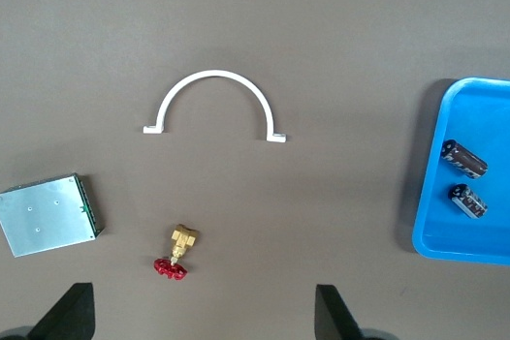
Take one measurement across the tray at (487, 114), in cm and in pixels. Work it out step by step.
True size ~ 26.3 cm
Edge pixels: (472, 261), (487, 78)
Size in pixels = sqrt((487 - 472)**2 + (261 - 78)**2) = 184 px
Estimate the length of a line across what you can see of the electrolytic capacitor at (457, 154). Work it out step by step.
True size ~ 6.7 cm
Edge pixels: (443, 145), (483, 173)
Size in pixels = sqrt((483 - 443)**2 + (173 - 145)**2) = 49 px
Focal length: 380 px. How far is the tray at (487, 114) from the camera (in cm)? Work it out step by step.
Depth = focal length * true size / size in pixels = 380 * 26.3 / 184 = 54.3 cm
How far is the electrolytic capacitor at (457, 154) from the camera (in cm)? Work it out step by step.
Depth = focal length * true size / size in pixels = 380 * 6.7 / 49 = 52.0 cm
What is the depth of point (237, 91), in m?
0.53
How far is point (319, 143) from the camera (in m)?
0.55
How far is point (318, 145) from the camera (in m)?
0.55
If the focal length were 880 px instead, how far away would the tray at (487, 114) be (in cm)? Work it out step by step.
Depth = focal length * true size / size in pixels = 880 * 26.3 / 184 = 125.8 cm
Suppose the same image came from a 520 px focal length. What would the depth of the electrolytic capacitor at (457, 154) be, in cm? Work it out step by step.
Depth = focal length * true size / size in pixels = 520 * 6.7 / 49 = 71.1 cm
